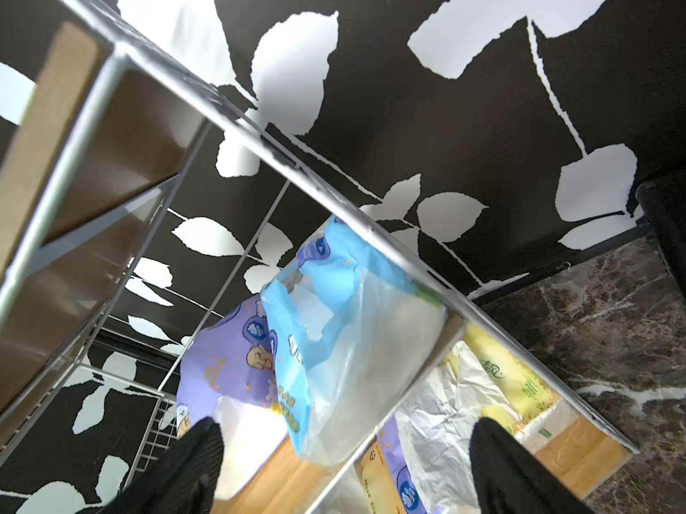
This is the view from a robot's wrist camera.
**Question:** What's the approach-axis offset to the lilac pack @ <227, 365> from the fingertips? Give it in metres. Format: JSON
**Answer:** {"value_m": 0.095}

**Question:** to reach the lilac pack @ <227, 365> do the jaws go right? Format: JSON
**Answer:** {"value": false}

